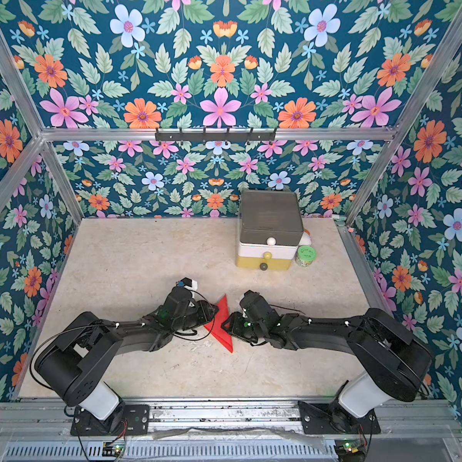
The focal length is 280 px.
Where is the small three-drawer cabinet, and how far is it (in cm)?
(270, 227), 91.8 cm
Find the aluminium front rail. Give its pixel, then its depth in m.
(17, 422), 0.765 m
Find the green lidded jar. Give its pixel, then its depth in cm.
(305, 255), 104.5 cm
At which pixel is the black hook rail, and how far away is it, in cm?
(228, 135), 93.4 cm
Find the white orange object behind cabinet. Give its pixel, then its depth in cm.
(306, 239), 110.4 cm
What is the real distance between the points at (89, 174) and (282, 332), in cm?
89.4
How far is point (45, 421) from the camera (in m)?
0.764
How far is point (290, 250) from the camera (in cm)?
97.7
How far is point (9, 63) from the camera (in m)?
0.777
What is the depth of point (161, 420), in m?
0.763
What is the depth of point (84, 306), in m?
0.972
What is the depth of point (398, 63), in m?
0.800
